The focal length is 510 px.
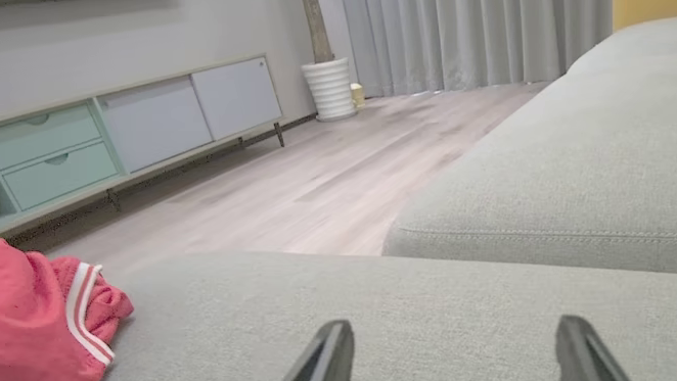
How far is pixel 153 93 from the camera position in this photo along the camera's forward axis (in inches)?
98.92

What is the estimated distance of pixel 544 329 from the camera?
0.27 meters

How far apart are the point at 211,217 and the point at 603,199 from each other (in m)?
1.76

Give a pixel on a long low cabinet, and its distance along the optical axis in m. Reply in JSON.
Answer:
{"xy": [48, 152], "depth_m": 2.157}

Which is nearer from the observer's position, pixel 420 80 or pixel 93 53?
pixel 93 53

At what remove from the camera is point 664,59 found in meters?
1.15

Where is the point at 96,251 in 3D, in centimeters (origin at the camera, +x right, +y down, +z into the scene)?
(-85.4, 23.3, 200.3)

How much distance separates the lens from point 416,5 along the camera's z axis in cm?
389.9

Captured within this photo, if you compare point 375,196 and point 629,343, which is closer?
point 629,343

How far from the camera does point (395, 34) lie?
4068mm

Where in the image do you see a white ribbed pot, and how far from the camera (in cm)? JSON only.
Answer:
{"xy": [329, 85], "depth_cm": 360.6}

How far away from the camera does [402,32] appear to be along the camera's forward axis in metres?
4.03

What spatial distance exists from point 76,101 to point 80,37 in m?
0.52

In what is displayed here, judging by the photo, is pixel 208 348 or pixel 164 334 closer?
pixel 208 348

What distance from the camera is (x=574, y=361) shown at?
3.26 inches

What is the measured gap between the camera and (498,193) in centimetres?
58.5

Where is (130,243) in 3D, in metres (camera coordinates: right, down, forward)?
(-0.742, 0.205, 2.012)

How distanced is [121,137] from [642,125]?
85.09 inches

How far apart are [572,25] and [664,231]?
3.33m
